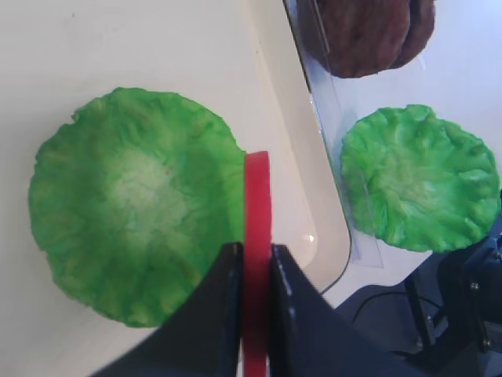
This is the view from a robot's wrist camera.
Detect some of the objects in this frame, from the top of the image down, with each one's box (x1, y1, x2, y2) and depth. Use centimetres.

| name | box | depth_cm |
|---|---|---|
| white cutting board | [0, 0, 350, 377] | 25.8 |
| brown meat patty | [391, 0, 435, 68] | 23.4 |
| brown meat patty | [318, 0, 410, 78] | 24.4 |
| green lettuce leaf | [28, 89, 245, 327] | 19.1 |
| green lettuce leaf | [340, 105, 500, 252] | 28.8 |

